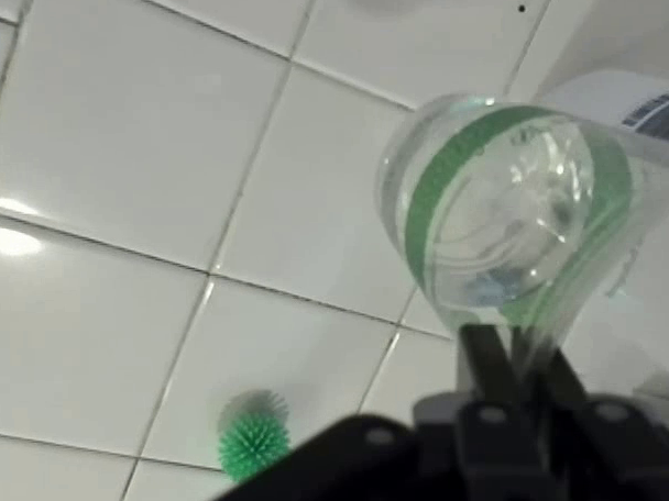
> From the camera, how far is the surface at 1,246? [cm]
That's 37.1 cm.
> Along the viewing direction, how far away is the green spiky ball at 253,444? [cm]
Depth: 41.9 cm.
> Given 90 cm, is the surface at 20,393 nearer the camera than that?
yep
